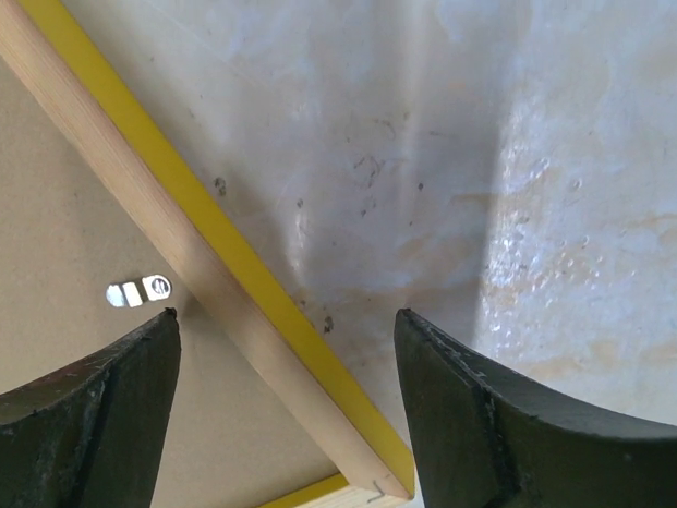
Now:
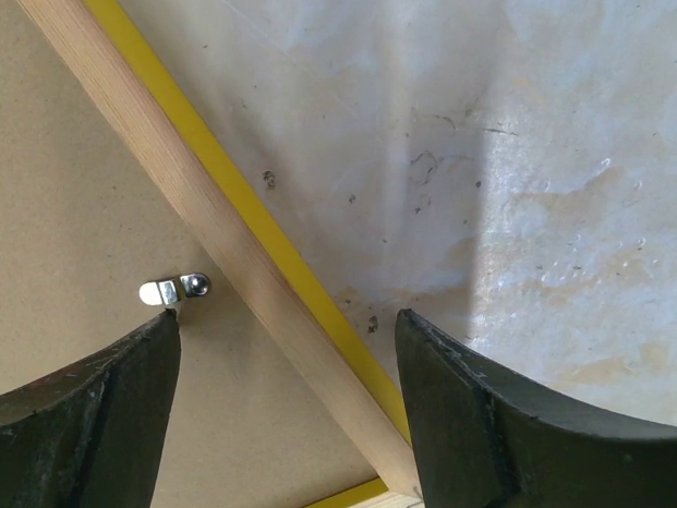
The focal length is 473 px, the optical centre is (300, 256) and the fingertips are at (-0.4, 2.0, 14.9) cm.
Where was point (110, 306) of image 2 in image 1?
[80, 308]
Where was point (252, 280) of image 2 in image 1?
[206, 282]
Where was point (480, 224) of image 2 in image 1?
[425, 225]
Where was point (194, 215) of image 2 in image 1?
[147, 220]
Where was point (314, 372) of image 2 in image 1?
[270, 369]
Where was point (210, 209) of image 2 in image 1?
[162, 215]
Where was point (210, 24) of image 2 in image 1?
[156, 37]
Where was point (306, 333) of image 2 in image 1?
[261, 333]
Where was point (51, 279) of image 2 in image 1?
[23, 283]
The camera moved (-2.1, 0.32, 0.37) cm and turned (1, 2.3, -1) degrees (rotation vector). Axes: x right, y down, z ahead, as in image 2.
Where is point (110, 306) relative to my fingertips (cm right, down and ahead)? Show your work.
Same point in image 1: (80, 308)
Lens distortion: small
Without the rotation = (80, 308) rotated by (-1, -2.3, 1) degrees = (55, 313)
Parallax in x = 55 − 110 = -55 px
Pixels from centre = 55 − 300 = -245 px
Depth = (focal length × move right − pixels from centre × move ahead) ÷ parallax = (473 × (-2.1) − (-245) × 0.37) ÷ (-55) = (-993.3 − (-90.65)) ÷ (-55) = -902.65 ÷ (-55) = 16.4 cm
Right of the camera = (x − centre x) × depth ÷ focal length = (110 − 300) × 16.4 ÷ 473 = -6.6 cm
Down from the camera = (y − centre y) × depth ÷ focal length = (306 − 256) × 16.4 ÷ 473 = 1.7 cm
From the fingertips = (right, down, depth) − fingertips = (-6.6, 1.7, 16.4) − (-0.4, 2.0, 14.9) = (-6.2, -0.3, 1.5) cm
Would the fingertips close on that exact spot? no
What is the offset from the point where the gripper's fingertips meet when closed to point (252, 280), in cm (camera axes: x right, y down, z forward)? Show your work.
Same point in image 1: (206, 282)
Lens distortion: small
Without the rotation = (206, 282) rotated by (-1, -2.3, 1) degrees = (185, 289)
Parallax in x = 185 − 252 = -67 px
Pixels from centre = 185 − 300 = -115 px
Depth = (focal length × move right − pixels from centre × move ahead) ÷ parallax = (473 × (-2.1) − (-115) × 0.37) ÷ (-67) = (-993.3 − (-42.55)) ÷ (-67) = -950.75 ÷ (-67) = 14.2 cm
Right of the camera = (x − centre x) × depth ÷ focal length = (252 − 300) × 14.2 ÷ 473 = -1.4 cm
Down from the camera = (y − centre y) × depth ÷ focal length = (280 − 256) × 14.2 ÷ 473 = 0.7 cm
From the fingertips = (right, down, depth) − fingertips = (-1.4, 0.7, 14.2) − (-0.4, 2.0, 14.9) = (-1.0, -1.3, -0.7) cm
Would the fingertips close on that exact spot? maybe
